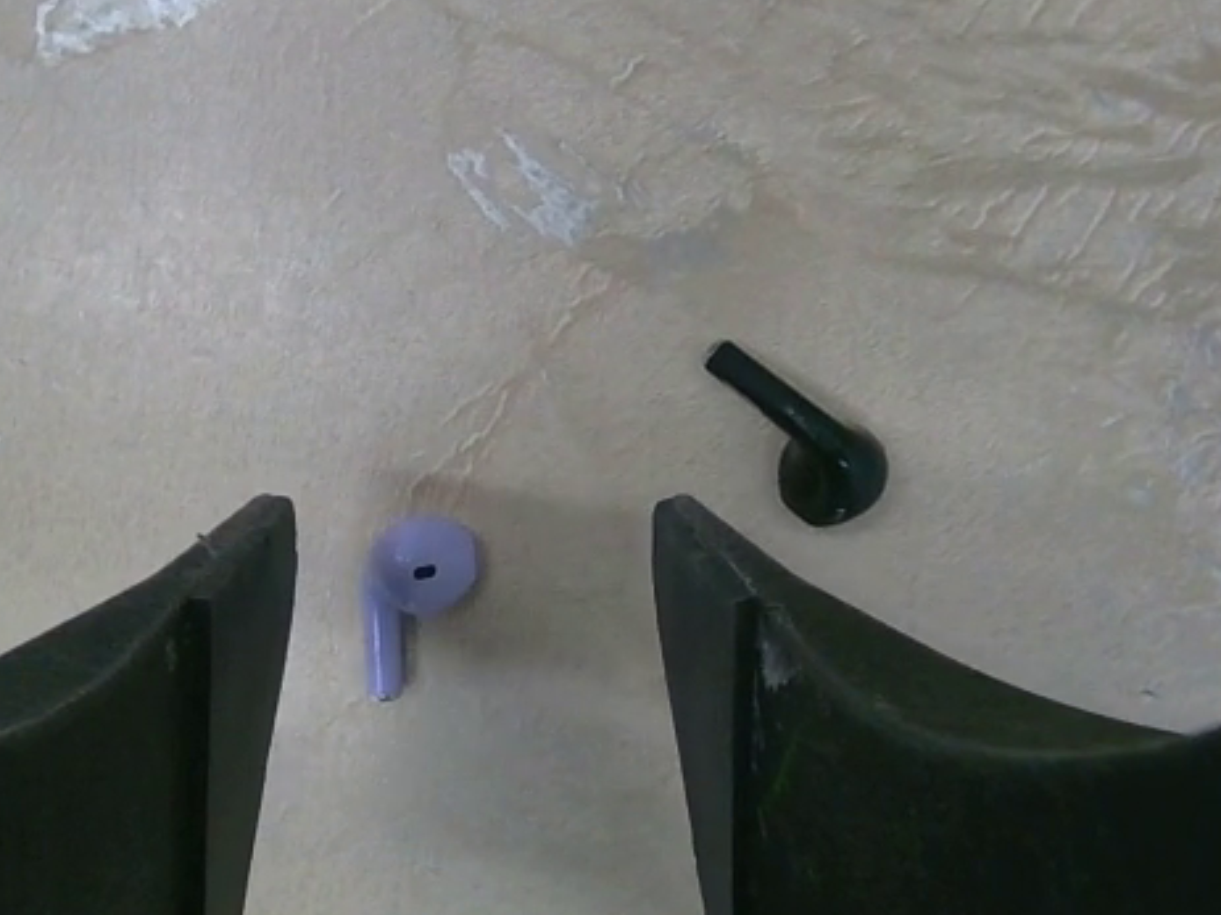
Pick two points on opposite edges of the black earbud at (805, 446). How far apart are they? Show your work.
True span ≈ 3.2 cm
Edges: (712, 353), (867, 508)
Apparent span = √((867 - 712)² + (508 - 353)²) = 219 px
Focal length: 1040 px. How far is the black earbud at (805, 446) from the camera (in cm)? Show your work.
Depth = focal length × true span / apparent span = 1040 × 3.2 / 219 = 15.2 cm
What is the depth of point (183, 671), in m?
0.094
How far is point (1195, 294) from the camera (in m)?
0.152
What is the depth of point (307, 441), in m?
0.173
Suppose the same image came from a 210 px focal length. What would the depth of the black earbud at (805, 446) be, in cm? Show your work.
Depth = focal length × true span / apparent span = 210 × 3.2 / 219 = 3.1 cm
